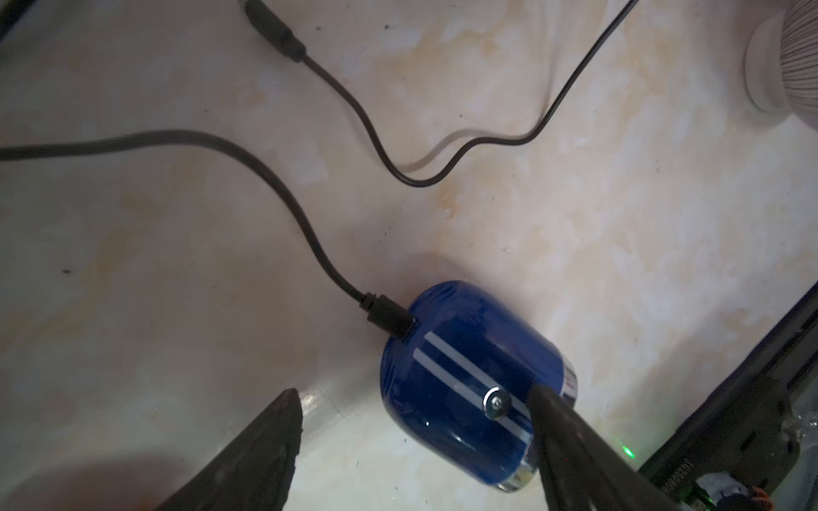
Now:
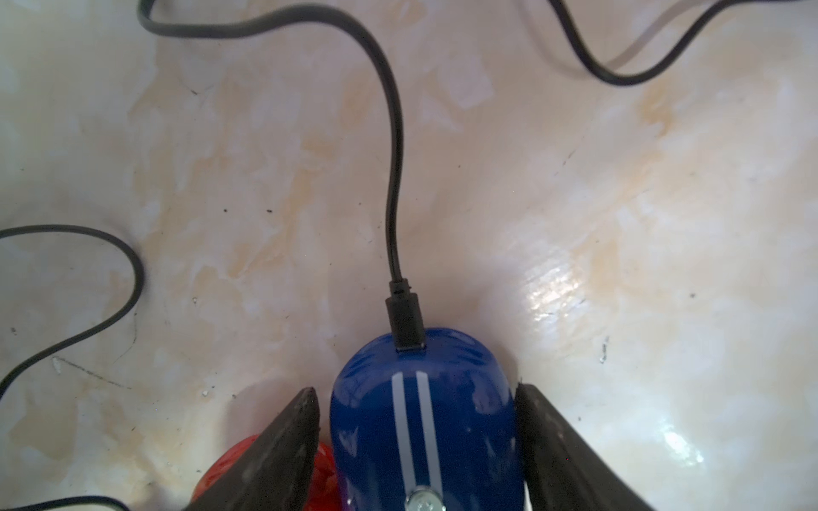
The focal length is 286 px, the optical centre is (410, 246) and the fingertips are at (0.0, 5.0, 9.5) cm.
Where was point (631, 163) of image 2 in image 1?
[432, 235]
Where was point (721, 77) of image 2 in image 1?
[481, 182]
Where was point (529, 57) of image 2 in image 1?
[356, 152]
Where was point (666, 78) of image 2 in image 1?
[449, 180]
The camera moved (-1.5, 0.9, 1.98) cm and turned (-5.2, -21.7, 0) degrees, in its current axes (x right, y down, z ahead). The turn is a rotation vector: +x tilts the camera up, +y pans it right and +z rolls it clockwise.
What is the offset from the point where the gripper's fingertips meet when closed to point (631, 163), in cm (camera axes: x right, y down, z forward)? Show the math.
Match in image 1: (432, 235)
Lens distortion: small
Without the rotation = (432, 235) rotated by (5.2, 21.7, 0) degrees = (551, 206)
Disparity in x = 551 - 631 = -80 px
Pixels from centre = 551 - 410 = 141 px
Depth = (focal length * move right - pixels from centre * move ahead) / disparity = (286 * (-1.5) - 141 * 1.98) / (-80) = (-429 - 279.18) / (-80) = -708.18 / (-80) = 8.9 cm
Right of the camera: about 6.8 cm
Down from the camera: about -2.4 cm
Offset = (right, down, depth) - fingertips = (6.8, -2.4, 8.9) - (0.0, 5.0, 9.5) = (6.8, -7.4, -0.6) cm
Would closing now pinch that exact spot? no
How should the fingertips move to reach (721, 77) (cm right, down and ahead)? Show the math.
Match in image 1: (481, 182)
Lens distortion: small
Without the rotation = (481, 182) rotated by (5.2, 21.7, 0) degrees = (620, 138)
Disparity in x = 620 - 721 = -101 px
Pixels from centre = 620 - 410 = 210 px
Depth = (focal length * move right - pixels from centre * move ahead) / disparity = (286 * (-1.5) - 210 * 1.98) / (-101) = (-429 - 415.8) / (-101) = -844.8 / (-101) = 8.4 cm
Right of the camera: about 9.1 cm
Down from the camera: about -4.7 cm
Offset = (right, down, depth) - fingertips = (9.1, -4.7, 8.4) - (0.0, 5.0, 9.5) = (9.1, -9.7, -1.1) cm
Would closing now pinch that exact spot? no
